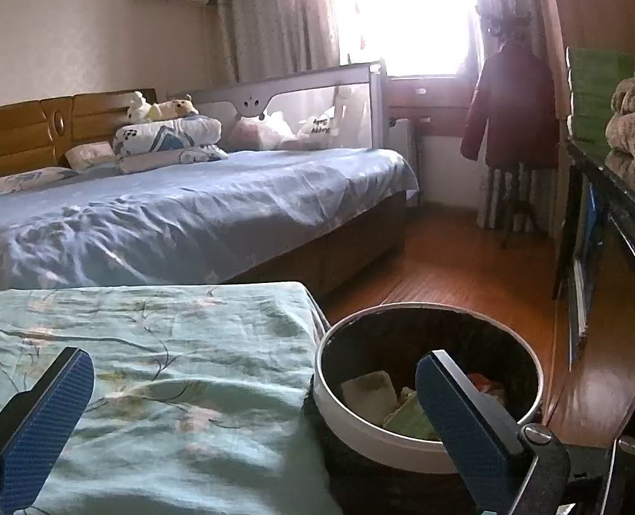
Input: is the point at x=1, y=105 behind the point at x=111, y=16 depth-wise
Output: no
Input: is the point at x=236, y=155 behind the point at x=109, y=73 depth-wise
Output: no
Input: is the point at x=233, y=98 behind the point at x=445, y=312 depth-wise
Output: yes
